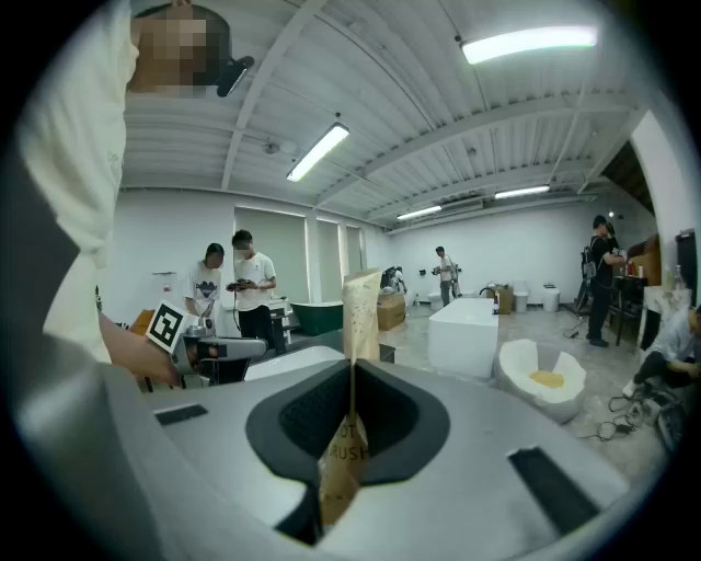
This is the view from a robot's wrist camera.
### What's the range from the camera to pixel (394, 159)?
2.13 m

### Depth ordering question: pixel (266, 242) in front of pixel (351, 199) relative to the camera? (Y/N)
Y

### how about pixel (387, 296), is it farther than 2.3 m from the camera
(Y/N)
Y

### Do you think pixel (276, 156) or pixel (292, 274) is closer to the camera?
Pixel (276, 156)

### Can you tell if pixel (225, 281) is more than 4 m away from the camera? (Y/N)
N

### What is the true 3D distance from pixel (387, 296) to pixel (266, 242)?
2.92 m

